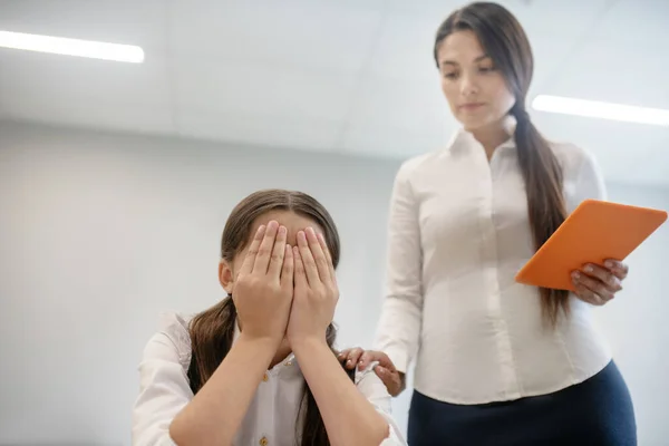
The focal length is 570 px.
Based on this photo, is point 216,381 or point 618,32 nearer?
point 216,381

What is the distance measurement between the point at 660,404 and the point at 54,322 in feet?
10.7

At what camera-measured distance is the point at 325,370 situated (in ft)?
2.27

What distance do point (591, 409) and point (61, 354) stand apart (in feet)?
8.56

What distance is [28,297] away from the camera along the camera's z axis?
283 cm

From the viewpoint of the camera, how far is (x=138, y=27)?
2.34m

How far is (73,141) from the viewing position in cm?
310

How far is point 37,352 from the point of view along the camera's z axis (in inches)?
108

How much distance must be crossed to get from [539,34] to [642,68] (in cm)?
56

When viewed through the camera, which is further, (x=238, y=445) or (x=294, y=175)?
(x=294, y=175)

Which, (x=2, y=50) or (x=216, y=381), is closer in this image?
(x=216, y=381)

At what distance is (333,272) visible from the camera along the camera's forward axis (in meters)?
0.81

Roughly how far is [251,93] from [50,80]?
957 mm

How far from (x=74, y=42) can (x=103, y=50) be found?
0.12m

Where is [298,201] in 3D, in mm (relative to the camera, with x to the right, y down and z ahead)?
(-55, -33, 862)

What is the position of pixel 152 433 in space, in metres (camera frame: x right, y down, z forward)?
(-0.20, 0.23, 0.63)

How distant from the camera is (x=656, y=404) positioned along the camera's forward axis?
3.19 metres

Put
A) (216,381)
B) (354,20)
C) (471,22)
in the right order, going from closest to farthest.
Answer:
(216,381) < (471,22) < (354,20)

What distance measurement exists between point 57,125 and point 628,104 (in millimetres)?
2963

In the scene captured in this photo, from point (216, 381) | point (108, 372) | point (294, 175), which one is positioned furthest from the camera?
point (294, 175)

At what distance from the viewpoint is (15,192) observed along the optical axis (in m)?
2.99

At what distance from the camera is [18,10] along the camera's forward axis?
2283 mm

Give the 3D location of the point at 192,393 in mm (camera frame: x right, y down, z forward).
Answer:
(-191, 228, 763)
